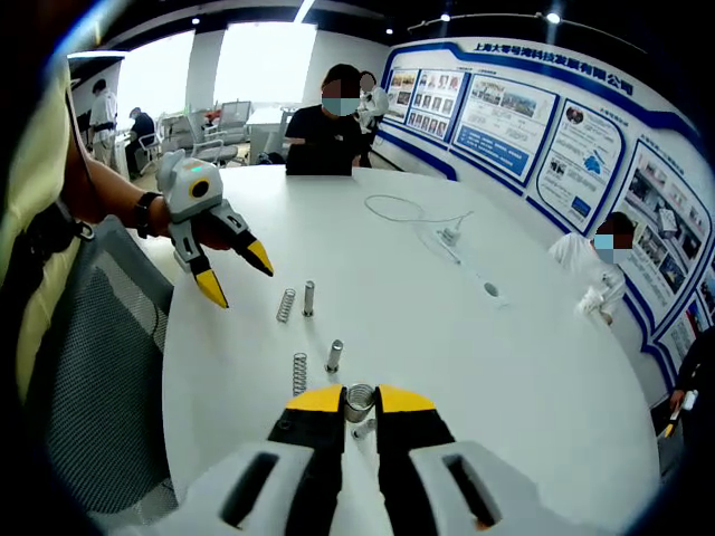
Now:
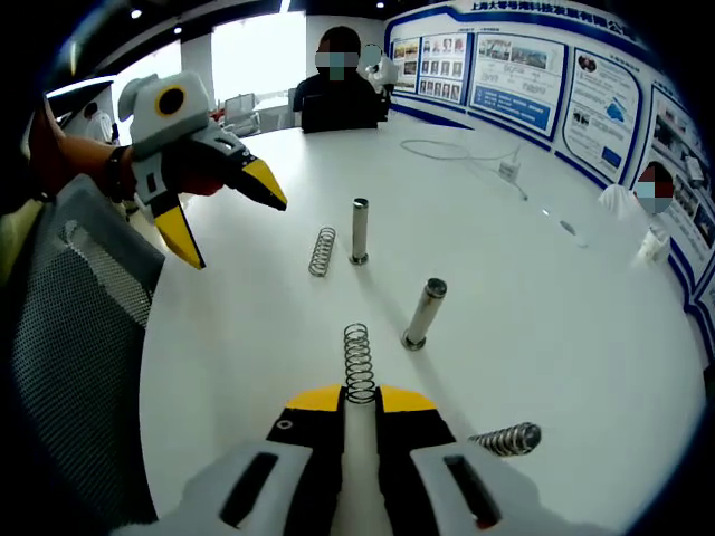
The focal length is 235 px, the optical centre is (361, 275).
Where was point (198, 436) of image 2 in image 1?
[207, 410]
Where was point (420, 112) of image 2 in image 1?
[405, 143]
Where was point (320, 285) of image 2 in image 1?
[282, 328]
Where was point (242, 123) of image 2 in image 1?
[234, 129]
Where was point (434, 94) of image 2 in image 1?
[421, 127]
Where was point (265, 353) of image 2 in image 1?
[249, 365]
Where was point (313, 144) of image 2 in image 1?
[294, 188]
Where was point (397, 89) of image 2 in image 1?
[387, 117]
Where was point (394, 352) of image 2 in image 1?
[320, 376]
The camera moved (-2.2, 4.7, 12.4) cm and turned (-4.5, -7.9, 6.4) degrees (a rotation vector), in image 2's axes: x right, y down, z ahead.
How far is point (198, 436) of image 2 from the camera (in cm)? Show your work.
In image 1: (207, 410)
Lens distortion: too large to triangulate
Depth by eye ≈ 9.6 cm
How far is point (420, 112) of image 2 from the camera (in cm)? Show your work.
In image 1: (405, 143)
Lens distortion: too large to triangulate
Depth by eye ≈ 293.9 cm
